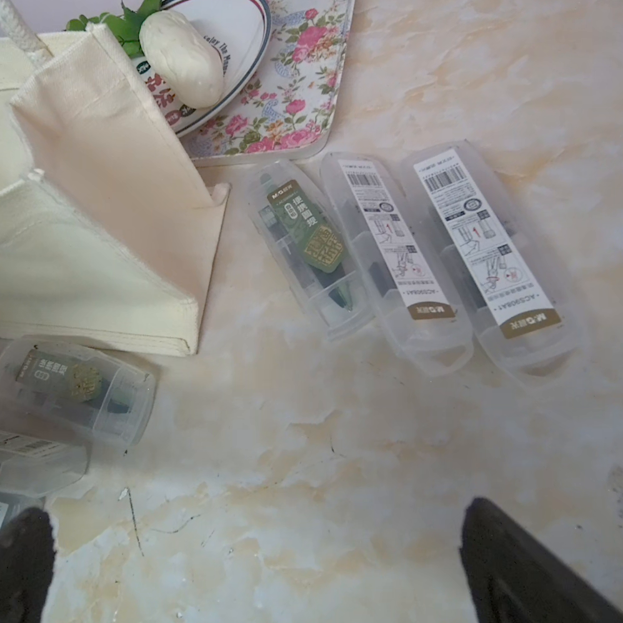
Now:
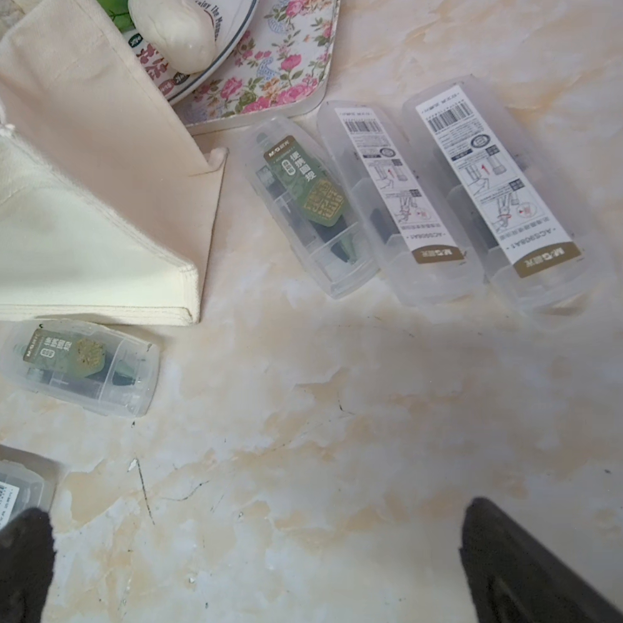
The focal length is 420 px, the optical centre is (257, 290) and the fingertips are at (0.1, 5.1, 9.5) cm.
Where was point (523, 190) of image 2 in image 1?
[510, 255]
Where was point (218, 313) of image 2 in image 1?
[215, 347]
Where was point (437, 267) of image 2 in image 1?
[430, 324]
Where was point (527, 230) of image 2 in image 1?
[513, 293]
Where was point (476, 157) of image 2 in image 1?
[468, 220]
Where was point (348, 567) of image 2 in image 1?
[335, 608]
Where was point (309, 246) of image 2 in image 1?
[307, 289]
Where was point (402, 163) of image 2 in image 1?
[400, 218]
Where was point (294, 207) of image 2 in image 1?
[294, 250]
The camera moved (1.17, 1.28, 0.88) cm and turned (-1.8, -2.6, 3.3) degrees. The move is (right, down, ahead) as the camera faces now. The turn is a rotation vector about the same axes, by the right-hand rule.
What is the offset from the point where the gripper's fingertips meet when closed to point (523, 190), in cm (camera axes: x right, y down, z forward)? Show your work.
In image 1: (510, 255)
Lens distortion: small, but non-square pixels can throw off triangulation
Depth by eye ≈ 19.5 cm
Right of the camera ≈ 12.4 cm
Down from the camera ≈ -4.3 cm
From the fingertips = (right, down, depth) - fingertips = (12.4, -4.3, 19.5) - (0.1, 5.1, 9.5) = (12.3, -9.4, 10.0) cm
If I closed now, would that point be between the fingertips? no
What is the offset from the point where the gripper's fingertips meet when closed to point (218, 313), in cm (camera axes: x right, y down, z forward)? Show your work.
In image 1: (215, 347)
Lens distortion: small, but non-square pixels can throw off triangulation
Depth by eye ≈ 25.9 cm
Right of the camera = (x - centre x) · depth / focal length = (218 - 257) · 25.9 / 420 = -2.4 cm
Down from the camera = (y - centre y) · depth / focal length = (313 - 290) · 25.9 / 420 = 1.4 cm
From the fingertips = (right, down, depth) - fingertips = (-2.4, 1.4, 25.9) - (0.1, 5.1, 9.5) = (-2.5, -3.7, 16.4) cm
If I closed now, would that point be between the fingertips? no
